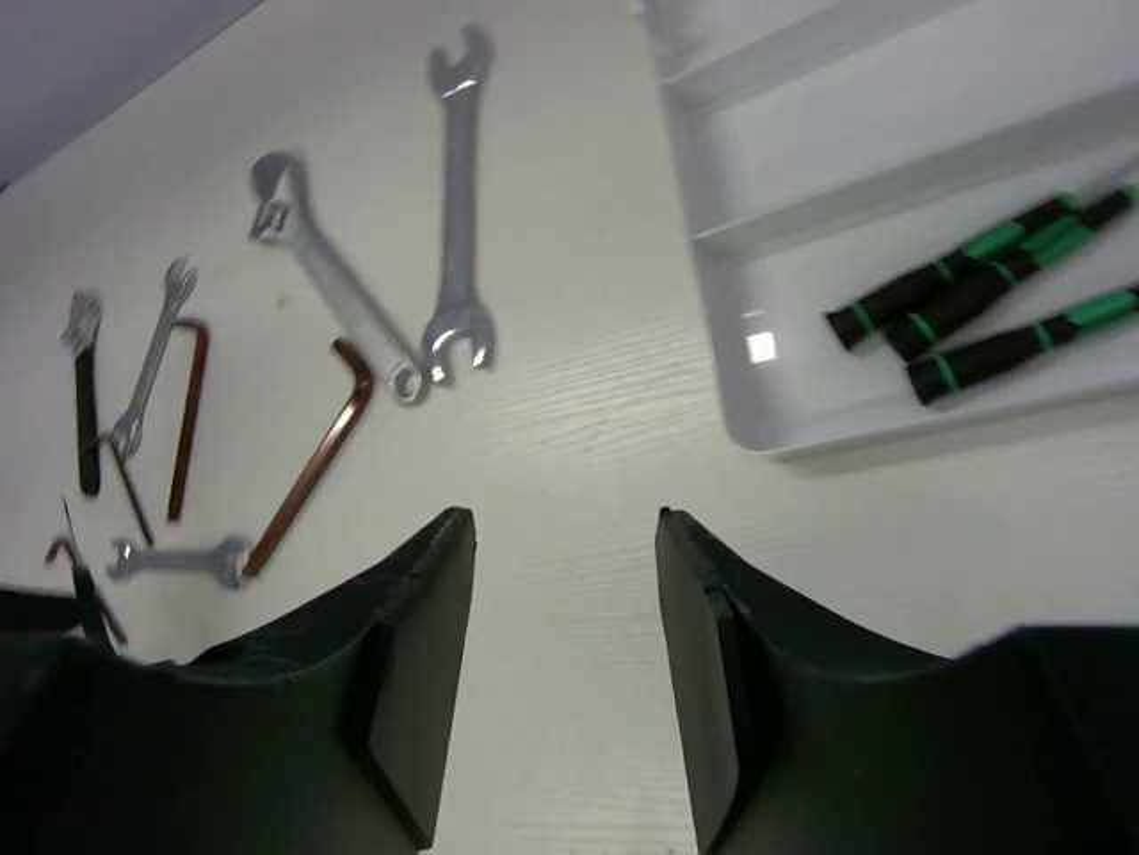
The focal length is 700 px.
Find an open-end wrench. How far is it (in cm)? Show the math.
Location: (180, 276)
Opposite edges: (120, 453), (187, 259)
Size in the image = √((187 - 120)² + (453 - 259)²) = 205 px
Actual size ≈ 17.2 cm
Depth = focal length × actual size / size in the image = 700 × 17.2 / 205 = 58.7 cm
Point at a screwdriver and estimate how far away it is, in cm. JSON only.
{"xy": [938, 374], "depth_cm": 27.2}
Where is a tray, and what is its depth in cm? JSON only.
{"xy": [851, 134], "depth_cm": 31.2}
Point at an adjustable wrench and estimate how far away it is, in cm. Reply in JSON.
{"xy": [282, 223], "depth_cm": 49.4}
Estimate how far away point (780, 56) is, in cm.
32.0
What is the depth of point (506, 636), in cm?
37.8
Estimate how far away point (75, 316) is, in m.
0.629
